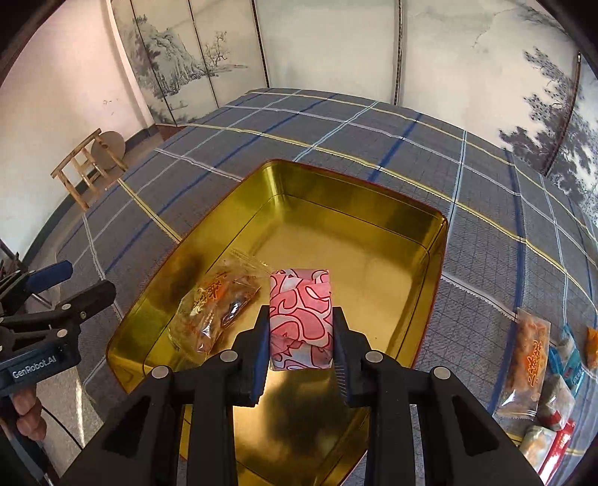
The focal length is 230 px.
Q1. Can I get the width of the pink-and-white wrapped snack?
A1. about 0.029 m

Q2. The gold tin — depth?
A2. about 0.209 m

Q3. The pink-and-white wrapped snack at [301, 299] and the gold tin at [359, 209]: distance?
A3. about 0.131 m

